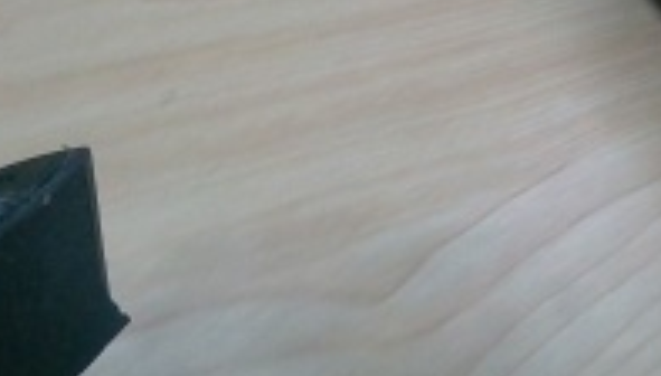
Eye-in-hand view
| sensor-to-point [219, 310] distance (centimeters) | 15 |
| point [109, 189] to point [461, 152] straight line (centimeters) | 8 |
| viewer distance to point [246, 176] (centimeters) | 17 |
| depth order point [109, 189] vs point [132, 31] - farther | point [132, 31] |
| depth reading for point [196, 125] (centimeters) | 18 |
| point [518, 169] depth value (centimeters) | 17 |
